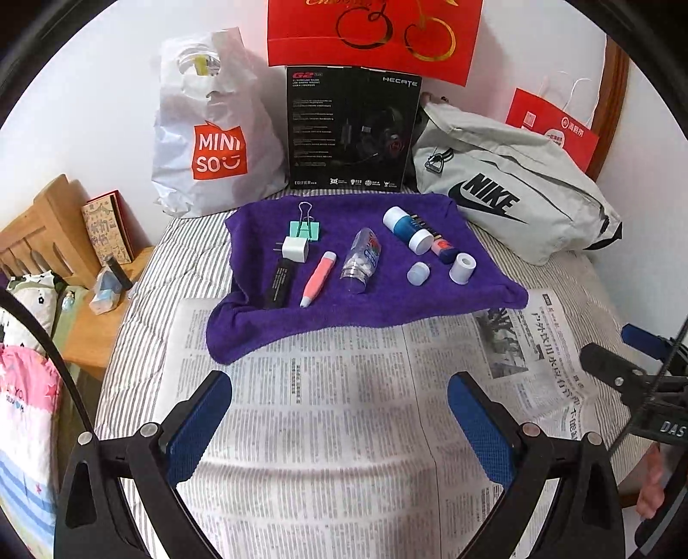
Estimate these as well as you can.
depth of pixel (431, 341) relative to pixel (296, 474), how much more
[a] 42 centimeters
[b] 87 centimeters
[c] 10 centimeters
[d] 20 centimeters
c
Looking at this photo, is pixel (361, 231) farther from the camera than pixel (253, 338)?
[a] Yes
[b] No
a
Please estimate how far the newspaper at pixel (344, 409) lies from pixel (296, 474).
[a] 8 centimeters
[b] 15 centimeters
a
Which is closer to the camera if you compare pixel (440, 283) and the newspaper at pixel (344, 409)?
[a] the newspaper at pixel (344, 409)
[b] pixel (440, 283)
a
